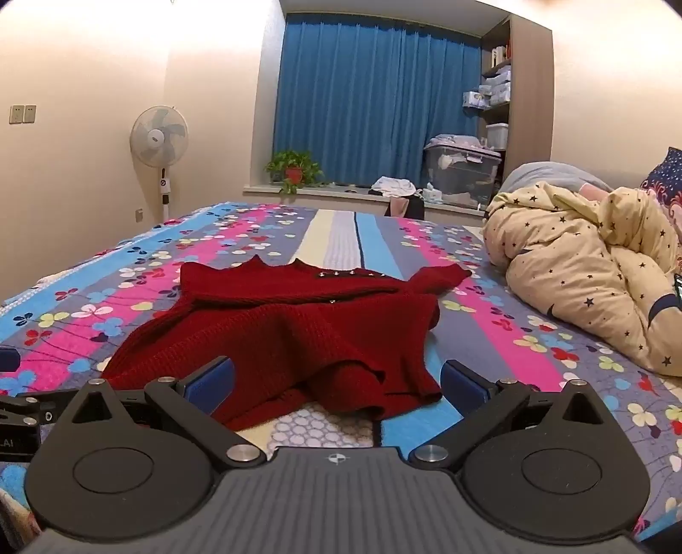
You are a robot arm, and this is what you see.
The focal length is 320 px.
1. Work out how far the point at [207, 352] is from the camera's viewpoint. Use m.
0.315
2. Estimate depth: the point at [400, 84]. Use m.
2.369
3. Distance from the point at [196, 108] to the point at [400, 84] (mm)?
1706
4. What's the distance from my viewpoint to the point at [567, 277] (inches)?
24.2
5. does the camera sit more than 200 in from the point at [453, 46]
nope
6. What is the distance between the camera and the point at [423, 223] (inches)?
66.1
